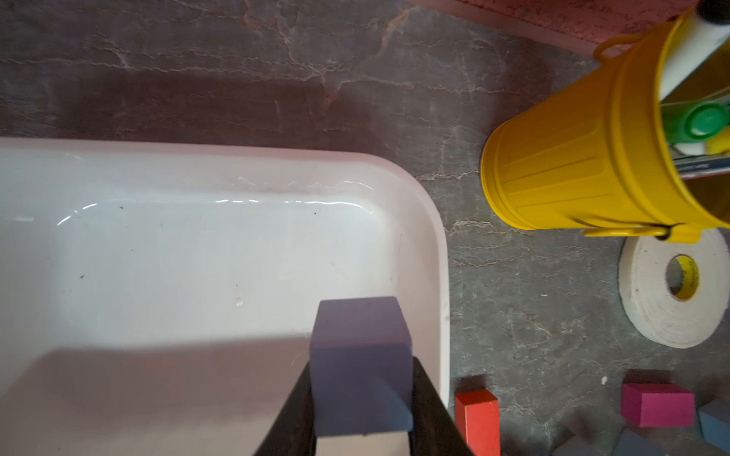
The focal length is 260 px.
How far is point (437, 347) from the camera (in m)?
0.14
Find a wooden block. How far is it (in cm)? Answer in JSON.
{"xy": [477, 404], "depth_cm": 19.4}
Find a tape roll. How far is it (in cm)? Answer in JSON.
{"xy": [657, 319], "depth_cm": 23.3}
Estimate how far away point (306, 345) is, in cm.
18.2
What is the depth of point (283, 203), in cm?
18.2
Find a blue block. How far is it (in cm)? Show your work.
Position in the image: (361, 349)
Opposite edges: (309, 369), (412, 363)
Size in pixels = sqrt((412 - 309)^2 + (369 - 363)^2) = 103 px
Physical size: about 3.0 cm
Distance from the camera = focal length * physical size / size in pixels = 260 * 3.0 / 103 = 7.6 cm
